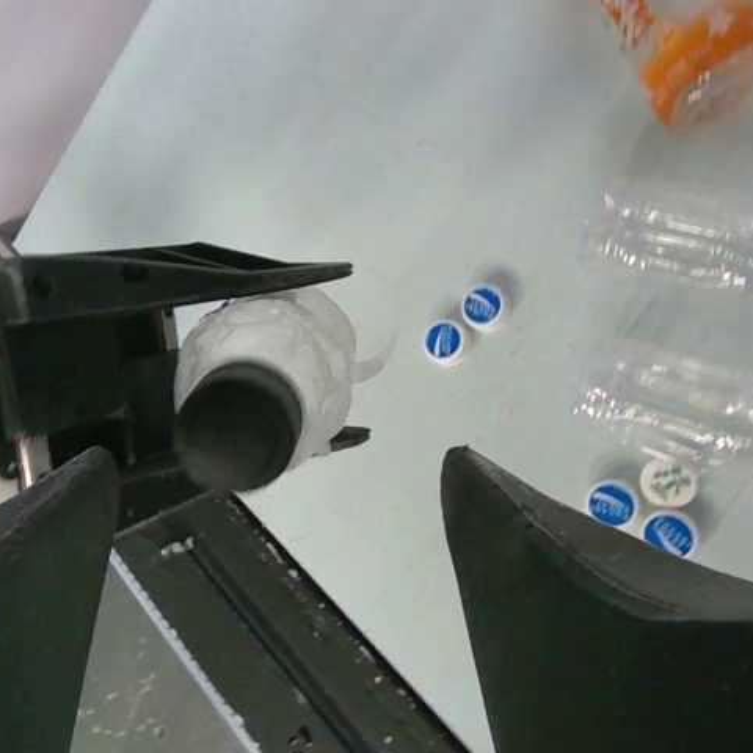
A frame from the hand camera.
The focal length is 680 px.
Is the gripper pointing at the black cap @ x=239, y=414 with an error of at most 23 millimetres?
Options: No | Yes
Yes

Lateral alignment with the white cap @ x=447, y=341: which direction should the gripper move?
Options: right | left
right

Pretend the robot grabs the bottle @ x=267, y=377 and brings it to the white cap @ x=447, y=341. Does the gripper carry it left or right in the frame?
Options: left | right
right

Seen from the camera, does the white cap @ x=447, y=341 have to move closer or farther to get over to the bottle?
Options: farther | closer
closer

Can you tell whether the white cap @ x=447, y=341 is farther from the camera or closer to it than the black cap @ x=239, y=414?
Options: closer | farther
farther

